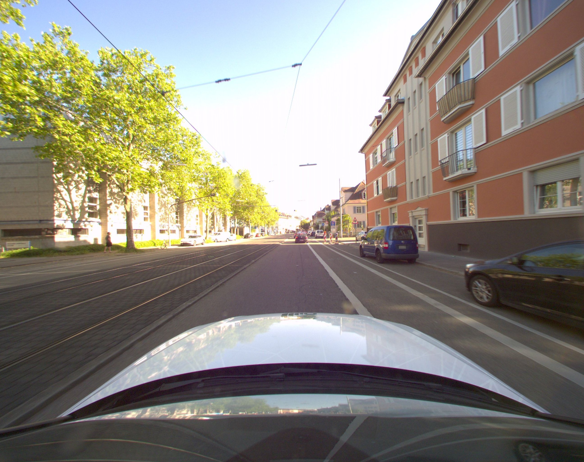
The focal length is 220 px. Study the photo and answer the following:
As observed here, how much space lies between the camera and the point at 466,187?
34.9 feet

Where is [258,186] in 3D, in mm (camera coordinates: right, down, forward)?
(-8962, -10204, 52712)

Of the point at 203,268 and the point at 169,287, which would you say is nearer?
the point at 169,287

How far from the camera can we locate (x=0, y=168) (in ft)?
60.3

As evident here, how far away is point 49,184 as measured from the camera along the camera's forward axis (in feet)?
60.2

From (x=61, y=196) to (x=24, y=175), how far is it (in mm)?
3109

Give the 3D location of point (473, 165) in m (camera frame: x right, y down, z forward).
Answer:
(8.29, -2.95, 10.23)

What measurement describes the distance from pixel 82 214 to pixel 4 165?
20.6ft

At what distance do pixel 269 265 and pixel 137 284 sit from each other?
5.07 m

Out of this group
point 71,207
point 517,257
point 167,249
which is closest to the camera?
point 517,257

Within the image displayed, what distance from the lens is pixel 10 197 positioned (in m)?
18.4

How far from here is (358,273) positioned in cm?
768

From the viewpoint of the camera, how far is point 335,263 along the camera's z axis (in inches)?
410

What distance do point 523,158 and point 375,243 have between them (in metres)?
6.13

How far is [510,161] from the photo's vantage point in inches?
330

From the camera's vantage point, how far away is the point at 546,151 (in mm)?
7162

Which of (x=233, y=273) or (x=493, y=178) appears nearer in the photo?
(x=233, y=273)

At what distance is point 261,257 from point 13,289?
9092 mm

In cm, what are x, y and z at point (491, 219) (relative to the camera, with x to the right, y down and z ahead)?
(822, -43, 920)

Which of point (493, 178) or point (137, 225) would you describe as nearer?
point (493, 178)

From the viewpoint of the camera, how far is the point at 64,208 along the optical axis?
19042 millimetres

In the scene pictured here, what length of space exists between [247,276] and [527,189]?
34.1 feet

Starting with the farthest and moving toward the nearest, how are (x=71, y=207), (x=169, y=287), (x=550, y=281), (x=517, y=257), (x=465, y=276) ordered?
1. (x=71, y=207)
2. (x=169, y=287)
3. (x=465, y=276)
4. (x=517, y=257)
5. (x=550, y=281)
